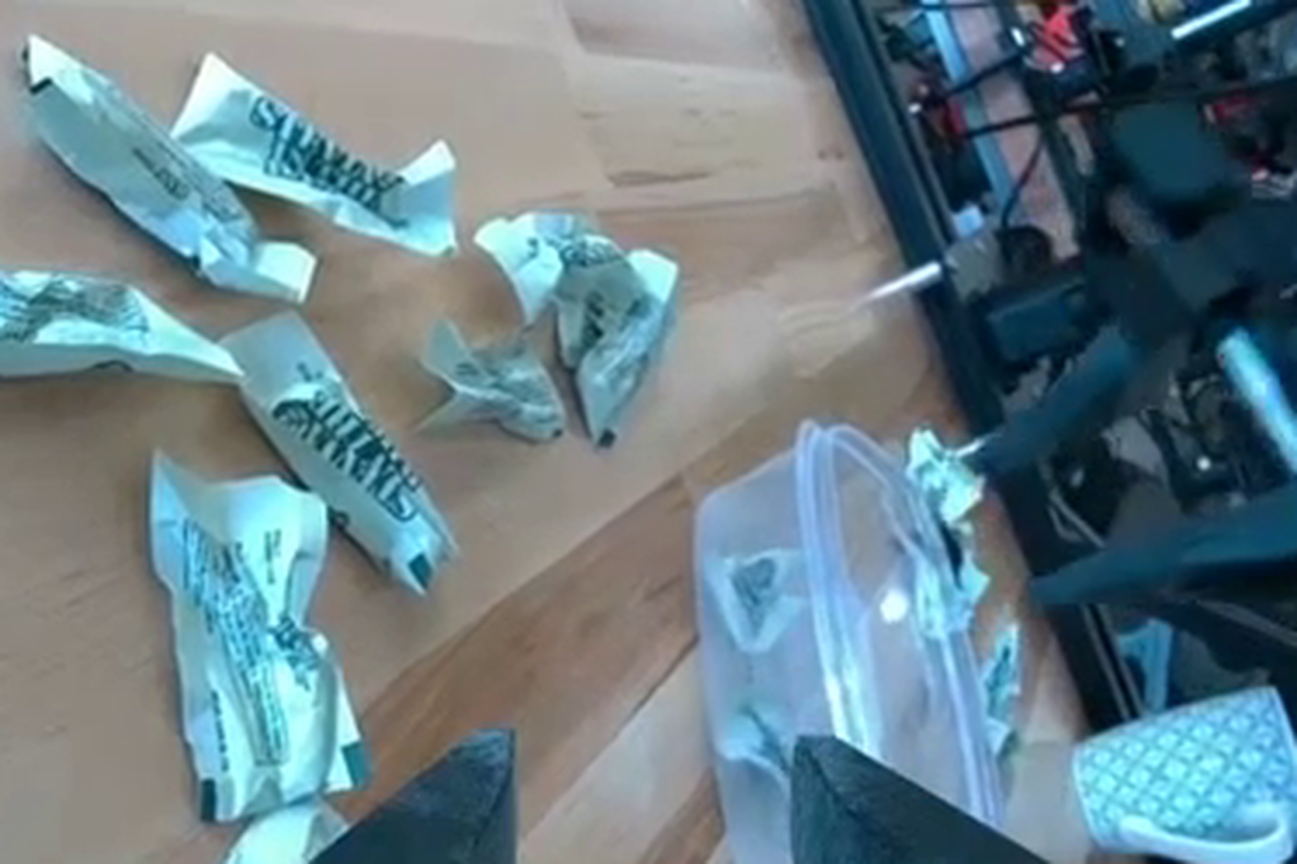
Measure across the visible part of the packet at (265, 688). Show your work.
Actual size ~ 5.5 cm
Edge pixels: (229, 482), (286, 803)
Apparent size = sqrt((286 - 229)**2 + (803 - 482)**2) = 326 px
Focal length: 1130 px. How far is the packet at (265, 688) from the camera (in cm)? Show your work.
Depth = focal length * actual size / apparent size = 1130 * 5.5 / 326 = 19.1 cm
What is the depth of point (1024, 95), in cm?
147.0
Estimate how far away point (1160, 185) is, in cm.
31.3
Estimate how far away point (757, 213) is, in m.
0.468
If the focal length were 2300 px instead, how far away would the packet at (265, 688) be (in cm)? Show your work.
Depth = focal length * actual size / apparent size = 2300 * 5.5 / 326 = 38.8 cm
